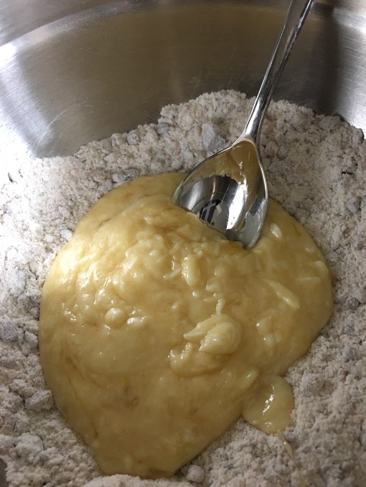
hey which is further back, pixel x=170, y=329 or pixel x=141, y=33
pixel x=141, y=33
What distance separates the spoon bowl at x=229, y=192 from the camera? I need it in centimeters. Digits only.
33.0
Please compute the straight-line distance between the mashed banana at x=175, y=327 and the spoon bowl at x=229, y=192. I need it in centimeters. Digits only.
7.6
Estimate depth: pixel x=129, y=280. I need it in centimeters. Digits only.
29.4
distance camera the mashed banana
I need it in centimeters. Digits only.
28.9
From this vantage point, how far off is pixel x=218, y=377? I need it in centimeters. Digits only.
28.9
